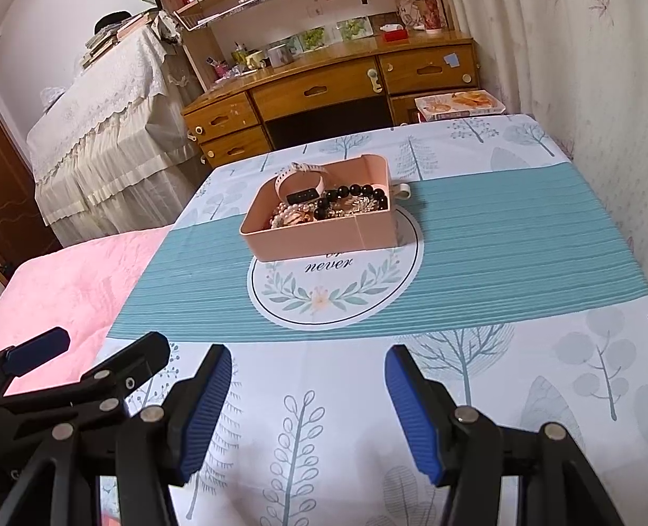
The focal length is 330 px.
the depth at the spot at pixel (413, 391)? (in mm) No need to be exact. Digits only.
=> 85
Could you tell me how far apart the spot at pixel (413, 391) and the spot at pixel (123, 79) really are? (in mm) No need to be exact. Digits only.
=> 1702
Depth comparison between the spot at pixel (110, 102) and the spot at pixel (251, 350): which is farther?
=> spot at pixel (110, 102)
does the spot at pixel (508, 510) sit closer to the lens than the spot at pixel (285, 131) does
=> Yes
Checking: how far is the spot at pixel (366, 264) from my camera right now? (in mm) No need to be exact. Digits only.
=> 335
